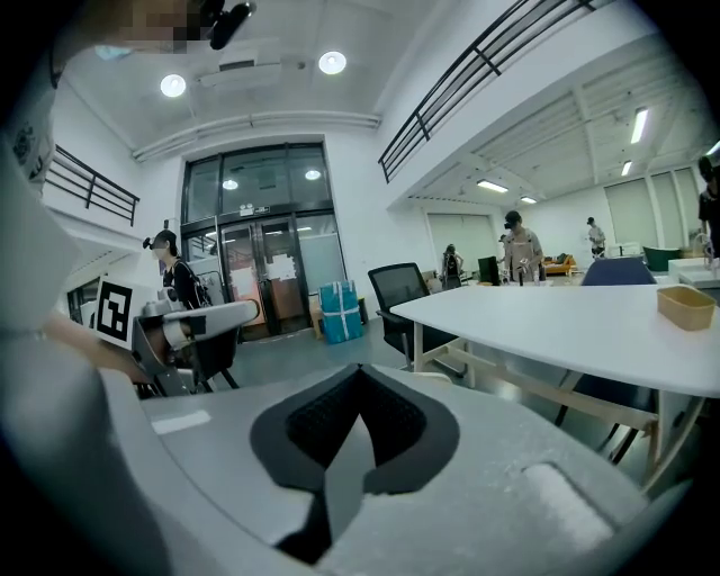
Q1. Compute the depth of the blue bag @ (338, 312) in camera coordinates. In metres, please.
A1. 2.428 m

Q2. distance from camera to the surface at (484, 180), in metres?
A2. 2.475 m

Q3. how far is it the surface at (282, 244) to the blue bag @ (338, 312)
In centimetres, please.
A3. 201.9 cm

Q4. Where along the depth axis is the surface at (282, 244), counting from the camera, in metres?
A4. 3.362 m

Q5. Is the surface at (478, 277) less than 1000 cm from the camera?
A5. Yes

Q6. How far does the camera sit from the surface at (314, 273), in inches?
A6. 141.0 in

